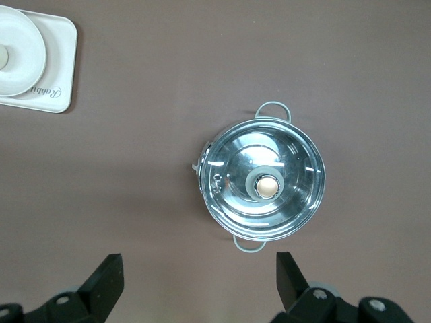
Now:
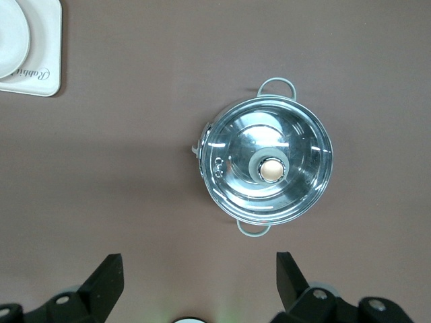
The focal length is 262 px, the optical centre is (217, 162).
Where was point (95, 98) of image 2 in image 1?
[103, 116]
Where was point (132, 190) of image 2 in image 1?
[132, 204]
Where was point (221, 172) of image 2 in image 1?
[219, 188]
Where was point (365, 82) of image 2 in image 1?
[356, 108]
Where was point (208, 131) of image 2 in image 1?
[208, 149]
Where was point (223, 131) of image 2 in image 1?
[222, 150]
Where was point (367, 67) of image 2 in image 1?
[357, 94]
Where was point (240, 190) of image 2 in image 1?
[237, 206]
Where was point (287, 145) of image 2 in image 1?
[283, 164]
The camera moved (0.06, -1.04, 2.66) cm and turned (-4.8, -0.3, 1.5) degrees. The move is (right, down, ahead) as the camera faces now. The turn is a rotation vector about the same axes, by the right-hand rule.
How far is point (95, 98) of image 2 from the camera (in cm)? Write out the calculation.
Match in image 1: (103, 116)
Lens distortion: small
Without the rotation = (103, 116) rotated by (4.8, 0.3, -1.5) degrees = (101, 96)
Parallax in x = 101 − 95 = 6 px, too small to triangulate
Depth ≈ 58.9 cm
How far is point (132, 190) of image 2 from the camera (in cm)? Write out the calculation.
Match in image 1: (132, 204)
Lens distortion: small
Without the rotation = (132, 204) rotated by (4.8, 0.3, -1.5) degrees = (135, 184)
Parallax in y = 184 − 190 = -6 px, too small to triangulate
Depth ≈ 62.6 cm
